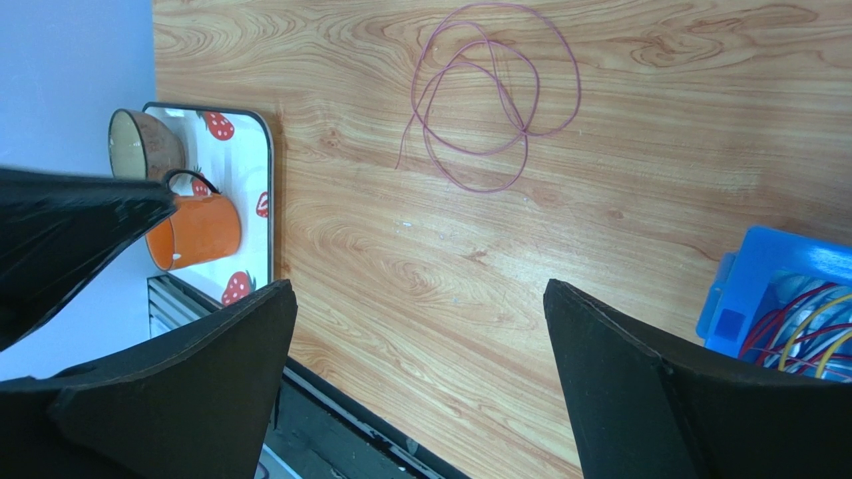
1. Suppose the picture is rotated 270 degrees counterclockwise. Is the orange mug then in the bottom or top half?
top
2. As the wrist camera sees it, which direction, right or left, takes the gripper away from contact with the orange mug?
right
